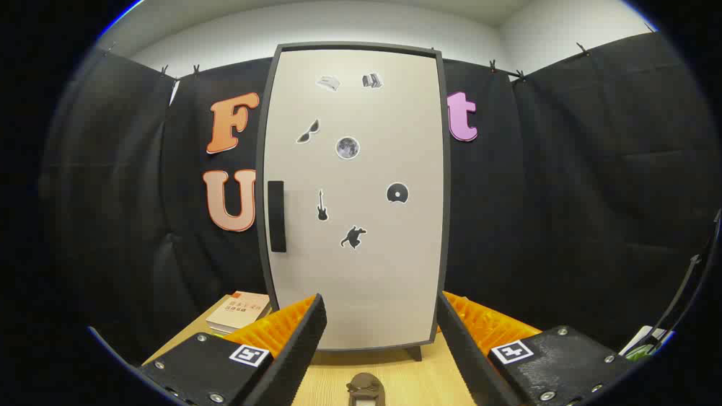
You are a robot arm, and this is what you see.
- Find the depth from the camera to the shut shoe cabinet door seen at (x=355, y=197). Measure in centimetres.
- 41.7 centimetres
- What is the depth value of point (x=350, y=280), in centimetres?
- 42.5 centimetres
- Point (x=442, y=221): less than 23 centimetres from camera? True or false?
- false
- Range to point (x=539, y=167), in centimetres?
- 83.3 centimetres
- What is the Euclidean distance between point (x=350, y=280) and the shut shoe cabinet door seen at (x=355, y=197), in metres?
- 0.178 metres
